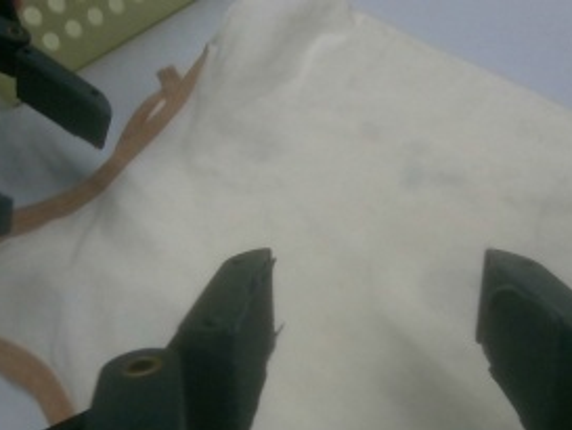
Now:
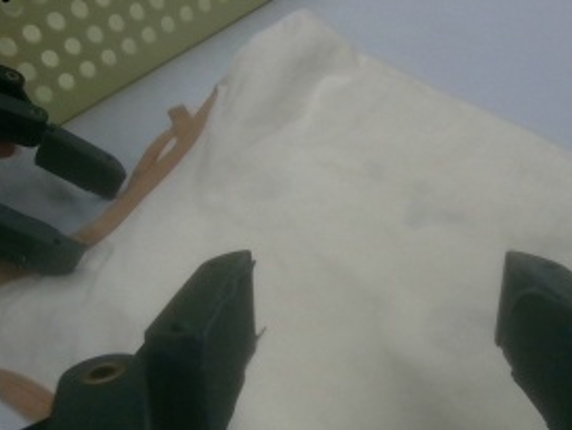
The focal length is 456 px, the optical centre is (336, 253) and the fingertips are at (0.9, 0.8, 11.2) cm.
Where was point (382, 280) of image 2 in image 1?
[376, 243]
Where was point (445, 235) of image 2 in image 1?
[441, 198]
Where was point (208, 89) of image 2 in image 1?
[199, 48]
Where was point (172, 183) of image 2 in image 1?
[161, 145]
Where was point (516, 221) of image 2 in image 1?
[515, 182]
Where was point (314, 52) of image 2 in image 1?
[308, 10]
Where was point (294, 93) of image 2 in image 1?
[287, 52]
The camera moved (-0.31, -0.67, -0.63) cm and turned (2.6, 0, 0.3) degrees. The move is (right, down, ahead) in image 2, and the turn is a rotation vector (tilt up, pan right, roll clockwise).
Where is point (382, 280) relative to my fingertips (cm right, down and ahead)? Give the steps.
Match in image 1: (376, 243)
Lens distortion: small
Without the rotation = (376, 243) rotated by (-2.6, 0, -0.3) degrees = (376, 263)
Parallax in y = 263 - 280 = -17 px
Pixels from centre = 263 - 253 = 10 px
Depth = (focal length * move down - pixels from centre * move ahead) / parallax = (456 * (-0.67) - 10 * (-0.63)) / (-17) = (-305.52 - (-6.3)) / (-17) = -299.22 / (-17) = 17.6 cm
Right of the camera = (x - centre x) * depth / focal length = (382 - 336) * 17.6 / 456 = 1.8 cm
Down from the camera = (y - centre y) * depth / focal length = (280 - 253) * 17.6 / 456 = 1.0 cm
From the fingertips = (right, down, depth) - fingertips = (1.8, 1.0, 17.6) - (0.9, 0.8, 11.2) = (0.9, 0.2, 6.4) cm
Is that point where the fingertips would close? no
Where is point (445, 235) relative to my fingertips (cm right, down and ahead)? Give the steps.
Match in image 1: (441, 198)
Lens distortion: small
Without the rotation = (441, 198) rotated by (-2.6, 0, -0.3) degrees = (440, 218)
Parallax in y = 218 - 235 = -17 px
Pixels from centre = 218 - 253 = -35 px
Depth = (focal length * move down - pixels from centre * move ahead) / parallax = (456 * (-0.67) - (-35) * (-0.63)) / (-17) = (-305.52 - 22.05) / (-17) = -327.57 / (-17) = 19.3 cm
Right of the camera = (x - centre x) * depth / focal length = (445 - 336) * 19.3 / 456 = 4.6 cm
Down from the camera = (y - centre y) * depth / focal length = (235 - 253) * 19.3 / 456 = -0.8 cm
From the fingertips = (right, down, depth) - fingertips = (4.6, -0.8, 19.3) - (0.9, 0.8, 11.2) = (3.7, -1.6, 8.1) cm
Is that point where the fingertips would close? no
